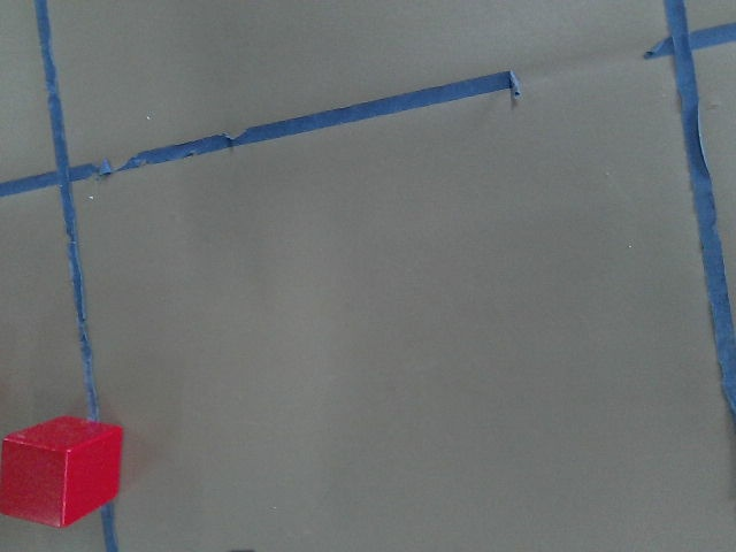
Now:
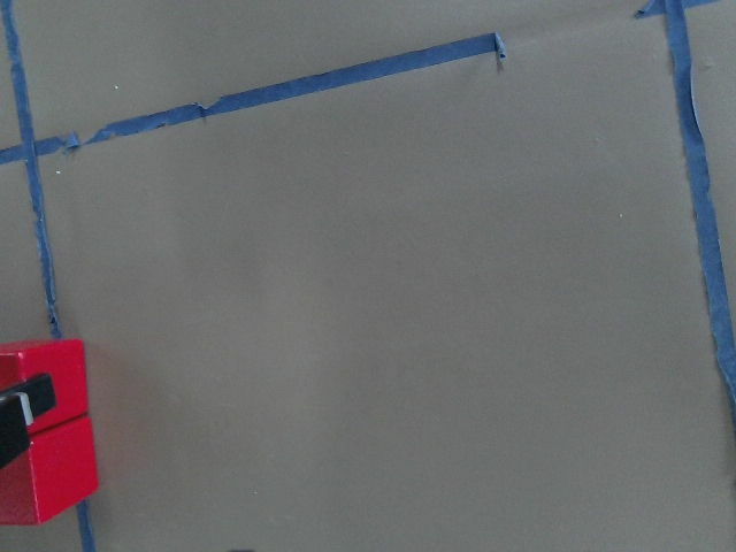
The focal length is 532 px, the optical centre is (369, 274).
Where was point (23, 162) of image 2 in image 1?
[58, 187]
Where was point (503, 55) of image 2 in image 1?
[517, 93]
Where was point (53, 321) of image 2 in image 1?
[83, 339]
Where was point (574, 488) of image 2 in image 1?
[584, 509]
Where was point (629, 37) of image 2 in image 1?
[639, 76]
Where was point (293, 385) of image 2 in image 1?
[313, 405]
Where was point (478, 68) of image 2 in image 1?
[493, 104]
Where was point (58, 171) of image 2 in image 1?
[90, 197]
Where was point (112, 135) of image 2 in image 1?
[142, 163]
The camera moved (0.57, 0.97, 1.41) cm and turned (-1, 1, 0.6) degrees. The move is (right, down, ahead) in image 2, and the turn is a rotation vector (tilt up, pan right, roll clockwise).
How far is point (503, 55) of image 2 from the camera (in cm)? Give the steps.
In image 1: (517, 93)
Lens distortion: small
Without the rotation = (517, 93) rotated by (1, -1, -0.6) degrees = (506, 82)
Disparity in y = 82 − 55 = 27 px
Pixels from centre = 82 − 274 = -192 px
Depth = (focal length × move down − pixels from centre × move ahead) / disparity = (532 × 0.97 − (-192) × 1.41) / 27 = (516.04 − (-270.72)) / 27 = 786.76 / 27 = 29.1 cm
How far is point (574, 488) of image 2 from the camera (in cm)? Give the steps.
In image 1: (584, 509)
Lens distortion: small
Without the rotation = (584, 509) rotated by (1, -1, -0.6) degrees = (574, 494)
Disparity in y = 494 − 488 = 6 px, too small to triangulate
Depth by eye ≈ 29.4 cm
